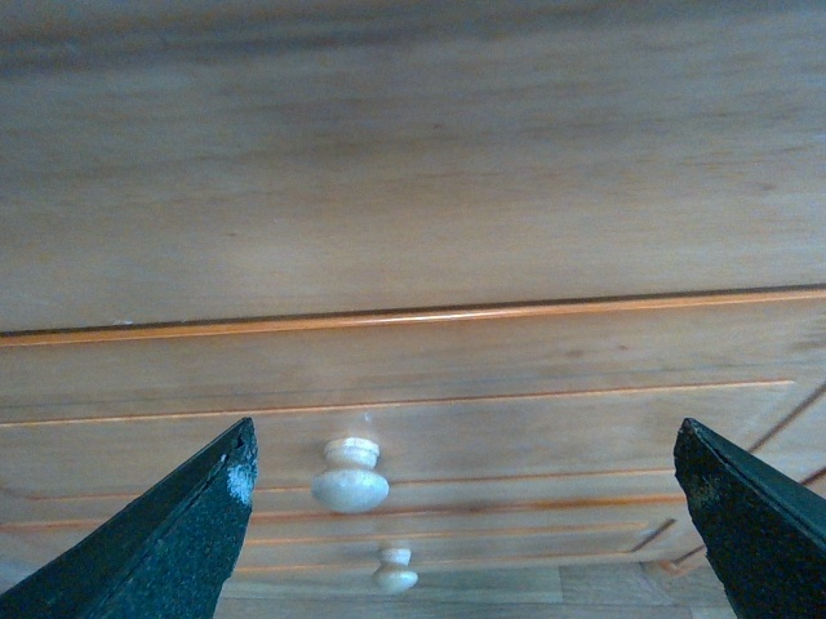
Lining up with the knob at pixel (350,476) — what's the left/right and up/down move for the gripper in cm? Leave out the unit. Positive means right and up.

-2.8, -5.4

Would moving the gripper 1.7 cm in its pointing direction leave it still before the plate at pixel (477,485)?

no plate visible

